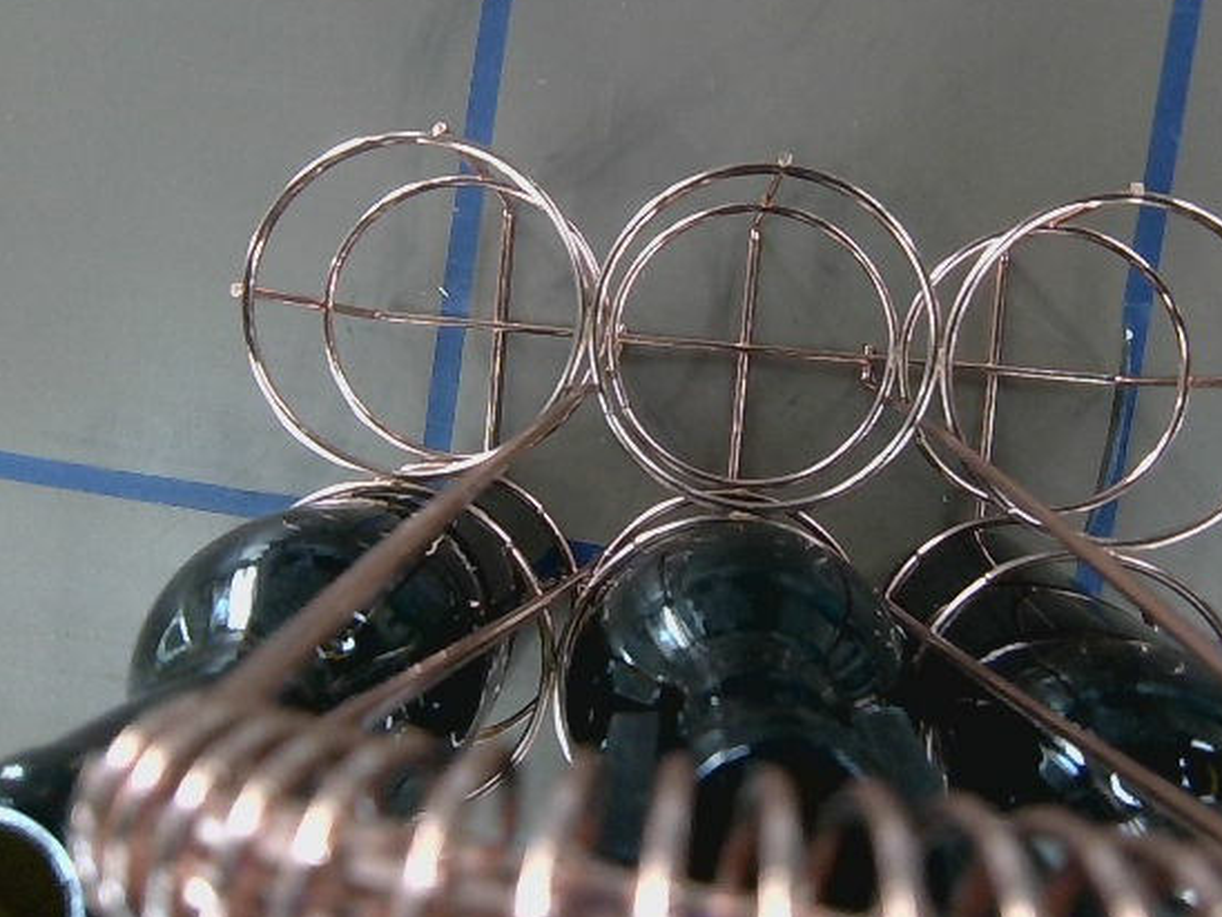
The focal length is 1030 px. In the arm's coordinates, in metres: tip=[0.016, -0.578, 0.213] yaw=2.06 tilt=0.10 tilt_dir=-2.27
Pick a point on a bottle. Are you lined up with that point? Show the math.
Bottle: pixel (1073, 650)
Spot straight below the gripper: (739, 558)
Offset right in the image ≈ 0.072 m
Offset up in the image ≈ 0.001 m
Image right, in the arm's axes = (cos(yaw), sin(yaw)) = (cos(2.06), sin(2.06)) = (-0.470, 0.883)
Image up, in the arm's axes = (-sin(yaw), cos(yaw)) = (-0.883, -0.470)
Move = offset right * image right + offset up * image up = 0.072 * (-0.470, 0.883) + 0.001 * (-0.883, -0.470) = (-0.035, 0.063) m
New position = tip + move = (0.016, -0.578) + (-0.035, 0.063) = (-0.019, -0.515) m
Distance to move = sqrt((-0.035)^2 + 0.063^2) = 0.072 m
Lined up (within 0.02 m)? 0.072 >= 0.02, so no
